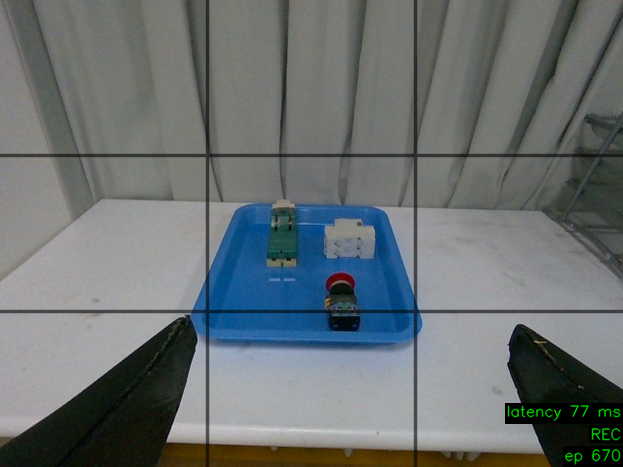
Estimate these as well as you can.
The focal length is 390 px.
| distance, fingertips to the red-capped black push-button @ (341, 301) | 36 cm |
